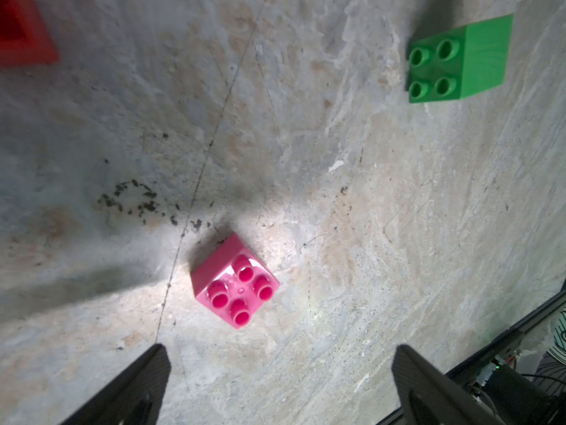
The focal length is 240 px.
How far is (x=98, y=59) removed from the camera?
0.086m

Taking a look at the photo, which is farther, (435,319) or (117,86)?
(435,319)

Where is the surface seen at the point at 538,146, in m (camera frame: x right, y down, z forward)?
(0.267, -0.065, 0.253)

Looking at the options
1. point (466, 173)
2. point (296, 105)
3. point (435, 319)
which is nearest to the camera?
point (296, 105)

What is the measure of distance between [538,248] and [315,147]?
0.405 m

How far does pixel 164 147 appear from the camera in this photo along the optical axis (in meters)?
0.103

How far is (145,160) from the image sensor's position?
10.1 cm

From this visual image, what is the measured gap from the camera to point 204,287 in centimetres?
10.9

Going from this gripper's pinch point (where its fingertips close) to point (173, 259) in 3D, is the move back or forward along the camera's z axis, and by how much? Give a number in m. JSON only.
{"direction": "forward", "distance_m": 0.024}

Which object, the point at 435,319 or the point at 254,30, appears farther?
the point at 435,319

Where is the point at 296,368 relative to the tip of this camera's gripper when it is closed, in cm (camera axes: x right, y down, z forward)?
(1.2, 6.1, 8.9)

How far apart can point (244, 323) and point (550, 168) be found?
380 mm

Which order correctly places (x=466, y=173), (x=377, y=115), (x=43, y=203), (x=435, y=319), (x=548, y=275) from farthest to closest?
(x=548, y=275), (x=435, y=319), (x=466, y=173), (x=377, y=115), (x=43, y=203)

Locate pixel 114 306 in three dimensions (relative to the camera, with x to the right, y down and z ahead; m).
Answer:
(-0.081, 0.042, 0.112)

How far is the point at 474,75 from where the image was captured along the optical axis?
13.1 centimetres

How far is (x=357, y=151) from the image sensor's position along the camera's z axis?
0.151 m

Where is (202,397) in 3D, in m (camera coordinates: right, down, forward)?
(-0.052, 0.112, 0.151)

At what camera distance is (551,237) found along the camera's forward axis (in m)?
0.349

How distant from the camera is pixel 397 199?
0.180m

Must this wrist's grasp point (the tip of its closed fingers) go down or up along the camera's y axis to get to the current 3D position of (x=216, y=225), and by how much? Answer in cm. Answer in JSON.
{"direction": "up", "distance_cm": 4.6}

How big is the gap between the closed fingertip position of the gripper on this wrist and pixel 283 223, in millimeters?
65

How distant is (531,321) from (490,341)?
12.7 cm

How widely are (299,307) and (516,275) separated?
14.04 inches

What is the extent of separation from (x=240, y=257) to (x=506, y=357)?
499 mm

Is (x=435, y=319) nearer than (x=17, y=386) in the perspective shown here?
No

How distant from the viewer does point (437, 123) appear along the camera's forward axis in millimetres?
176

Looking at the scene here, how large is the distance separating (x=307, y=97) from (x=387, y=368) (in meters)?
0.258
